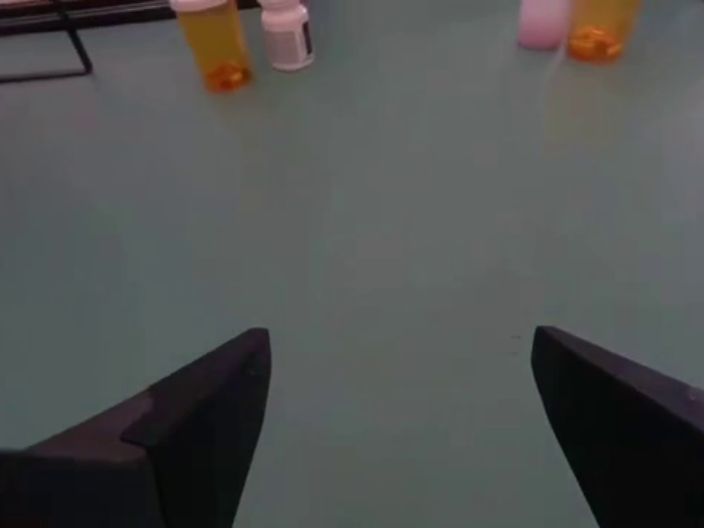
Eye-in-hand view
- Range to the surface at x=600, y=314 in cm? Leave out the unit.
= 19.1
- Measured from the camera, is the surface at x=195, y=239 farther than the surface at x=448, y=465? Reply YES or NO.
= YES
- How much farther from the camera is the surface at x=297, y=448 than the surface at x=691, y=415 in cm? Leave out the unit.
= 10.7
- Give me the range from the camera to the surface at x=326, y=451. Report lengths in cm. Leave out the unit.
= 16.8
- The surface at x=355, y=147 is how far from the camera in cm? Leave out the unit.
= 29.1
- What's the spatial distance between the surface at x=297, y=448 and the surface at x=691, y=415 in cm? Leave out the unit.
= 13.3
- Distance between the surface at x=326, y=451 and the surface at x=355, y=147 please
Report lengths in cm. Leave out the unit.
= 18.5
